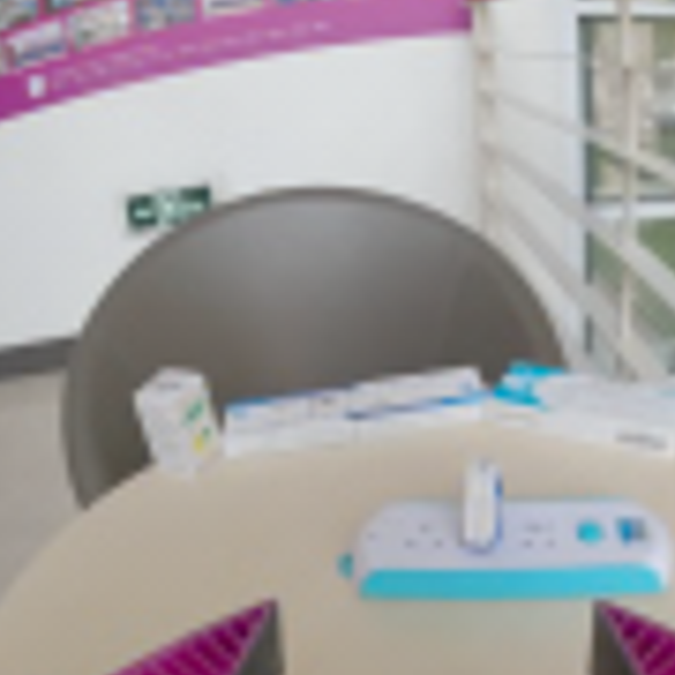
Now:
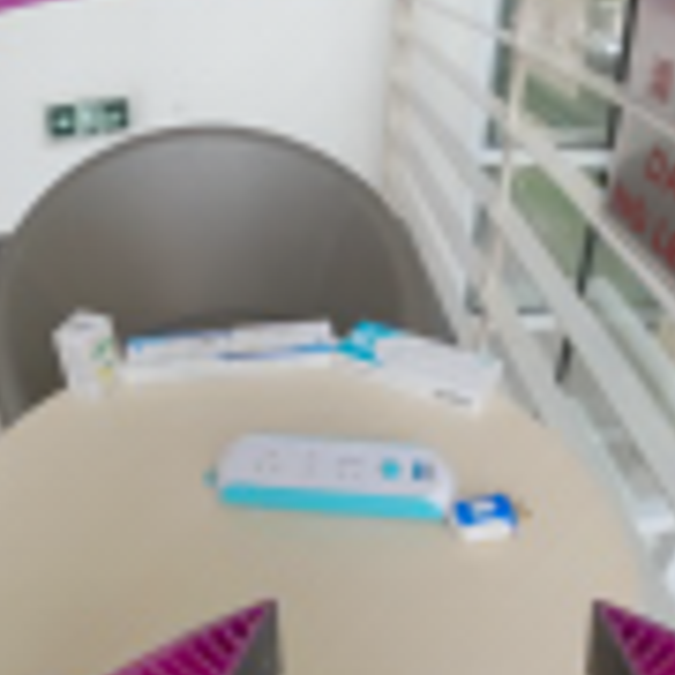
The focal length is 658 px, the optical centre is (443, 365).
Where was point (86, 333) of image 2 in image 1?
[173, 394]
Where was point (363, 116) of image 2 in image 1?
[459, 181]
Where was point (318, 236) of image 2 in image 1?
[433, 296]
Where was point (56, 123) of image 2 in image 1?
[136, 214]
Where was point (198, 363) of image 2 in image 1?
[317, 425]
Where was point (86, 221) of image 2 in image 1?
[174, 296]
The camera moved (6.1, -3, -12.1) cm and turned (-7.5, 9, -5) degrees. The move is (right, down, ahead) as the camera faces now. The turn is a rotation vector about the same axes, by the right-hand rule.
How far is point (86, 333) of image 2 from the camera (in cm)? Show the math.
Match in image 1: (173, 394)
Lens distortion: too large to triangulate
Depth by eye ~ 56.1 cm
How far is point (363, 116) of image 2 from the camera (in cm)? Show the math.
Match in image 1: (459, 181)
Lens distortion: too large to triangulate
Depth by eye ~ 227.8 cm
